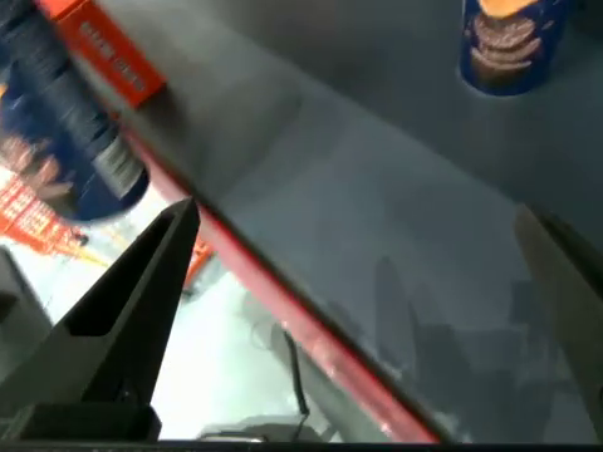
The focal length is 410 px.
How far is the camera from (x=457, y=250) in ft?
0.90

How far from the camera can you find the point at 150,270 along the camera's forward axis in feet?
0.31

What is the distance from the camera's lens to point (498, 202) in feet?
0.92

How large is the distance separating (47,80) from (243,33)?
27.5cm

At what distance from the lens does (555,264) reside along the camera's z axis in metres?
0.10

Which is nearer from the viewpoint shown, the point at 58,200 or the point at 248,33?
the point at 58,200

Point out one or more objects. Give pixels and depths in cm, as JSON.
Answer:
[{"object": "can", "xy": [514, 43], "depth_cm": 25.9}]

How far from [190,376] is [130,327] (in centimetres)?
137.7

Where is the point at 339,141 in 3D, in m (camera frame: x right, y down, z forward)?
(0.033, -0.071, 0.343)

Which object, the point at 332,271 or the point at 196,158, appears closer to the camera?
the point at 332,271

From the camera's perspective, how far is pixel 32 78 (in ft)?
0.69

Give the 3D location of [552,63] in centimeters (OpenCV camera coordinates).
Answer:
(19.1, -12.4, 29.8)

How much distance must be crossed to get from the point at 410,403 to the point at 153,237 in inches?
7.88

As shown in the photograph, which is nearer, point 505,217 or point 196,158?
point 505,217

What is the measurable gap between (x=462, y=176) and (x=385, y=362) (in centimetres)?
14.6

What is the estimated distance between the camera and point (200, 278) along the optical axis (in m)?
1.47

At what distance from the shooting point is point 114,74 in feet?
1.22

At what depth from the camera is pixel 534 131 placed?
0.29 metres
